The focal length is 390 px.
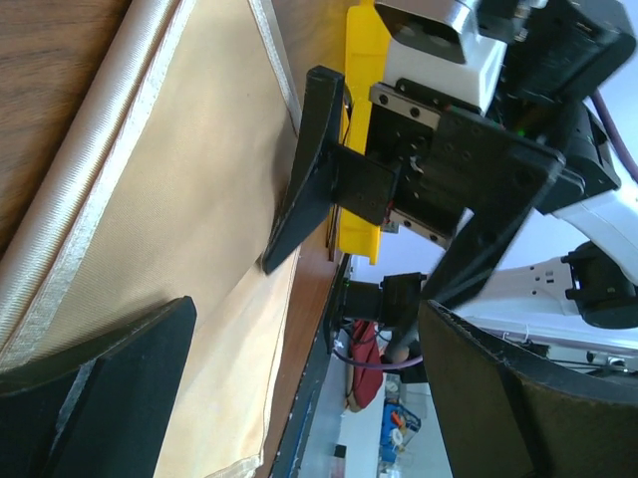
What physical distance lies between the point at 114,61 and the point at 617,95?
2.678 ft

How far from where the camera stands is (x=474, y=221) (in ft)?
0.623

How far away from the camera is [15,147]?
8.5 centimetres

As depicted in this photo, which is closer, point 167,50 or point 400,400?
point 167,50

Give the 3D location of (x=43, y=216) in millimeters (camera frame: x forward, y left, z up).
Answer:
(90, 66, 6)

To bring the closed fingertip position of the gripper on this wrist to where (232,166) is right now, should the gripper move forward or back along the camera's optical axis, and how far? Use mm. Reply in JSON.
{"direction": "forward", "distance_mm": 44}

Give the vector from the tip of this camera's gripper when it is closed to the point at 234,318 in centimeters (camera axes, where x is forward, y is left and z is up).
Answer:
(7.1, 4.3, -1.8)

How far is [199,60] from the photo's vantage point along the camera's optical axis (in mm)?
152

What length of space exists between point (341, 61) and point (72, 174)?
0.415 meters

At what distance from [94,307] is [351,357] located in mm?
848

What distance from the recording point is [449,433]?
0.362 feet

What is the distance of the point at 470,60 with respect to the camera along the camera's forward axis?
0.585 feet

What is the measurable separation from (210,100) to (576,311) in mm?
477

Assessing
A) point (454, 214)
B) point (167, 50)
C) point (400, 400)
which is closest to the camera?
point (167, 50)

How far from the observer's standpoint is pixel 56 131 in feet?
0.311

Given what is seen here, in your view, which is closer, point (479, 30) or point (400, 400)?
point (479, 30)

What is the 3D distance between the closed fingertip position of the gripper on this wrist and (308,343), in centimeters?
33.0

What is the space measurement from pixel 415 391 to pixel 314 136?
9.966 ft

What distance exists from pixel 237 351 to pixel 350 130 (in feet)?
1.077

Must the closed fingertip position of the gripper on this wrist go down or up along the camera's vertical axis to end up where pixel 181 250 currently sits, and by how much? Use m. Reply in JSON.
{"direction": "up", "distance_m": 0.021}

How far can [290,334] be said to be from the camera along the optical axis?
0.369 meters

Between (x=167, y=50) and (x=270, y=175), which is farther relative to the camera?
(x=270, y=175)

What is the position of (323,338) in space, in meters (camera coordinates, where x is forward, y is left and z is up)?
(0.552, 0.003, -0.136)

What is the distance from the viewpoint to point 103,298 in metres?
0.114

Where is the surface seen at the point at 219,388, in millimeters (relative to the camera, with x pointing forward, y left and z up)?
(210, 57, -80)

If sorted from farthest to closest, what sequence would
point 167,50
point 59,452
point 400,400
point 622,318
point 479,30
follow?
point 400,400
point 622,318
point 479,30
point 167,50
point 59,452

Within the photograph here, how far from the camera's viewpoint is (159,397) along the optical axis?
0.384ft
